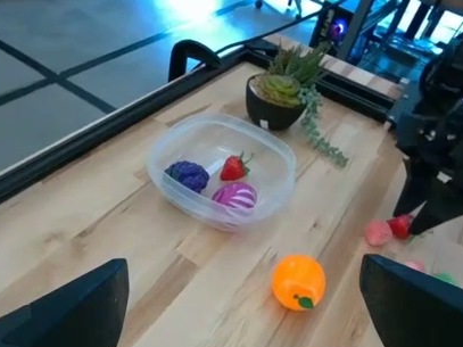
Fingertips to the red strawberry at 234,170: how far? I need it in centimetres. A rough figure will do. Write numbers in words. Thirty-seven centimetres.
